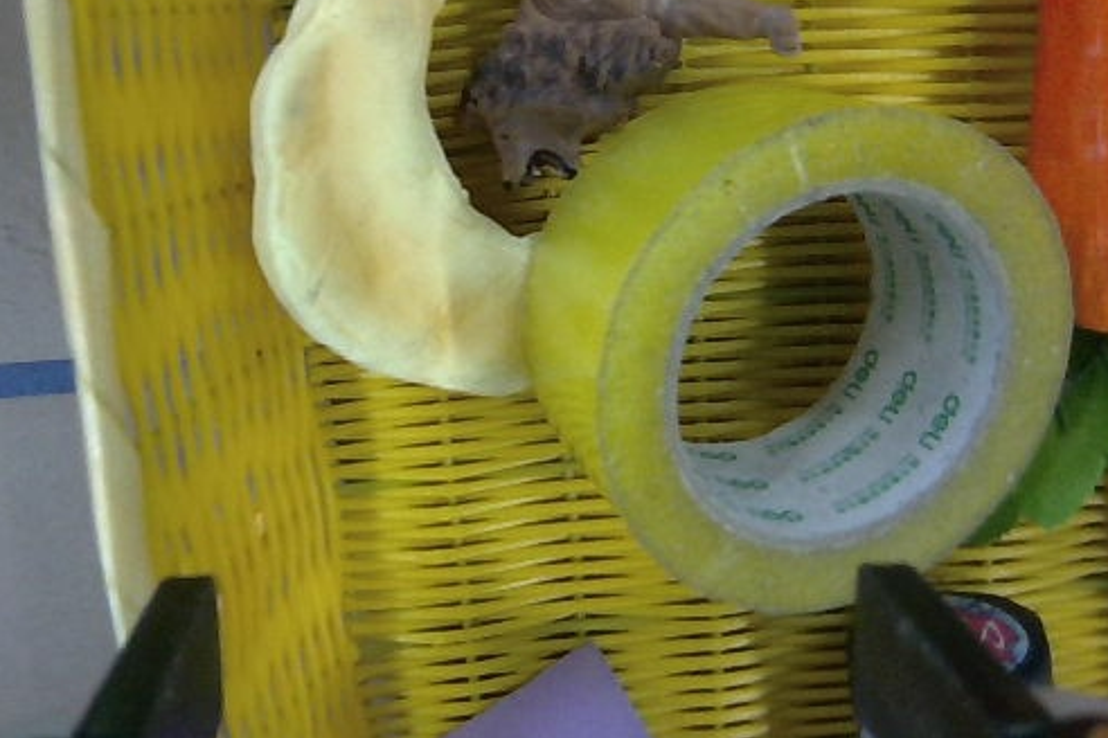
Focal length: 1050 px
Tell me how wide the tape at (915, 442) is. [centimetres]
11.0 cm
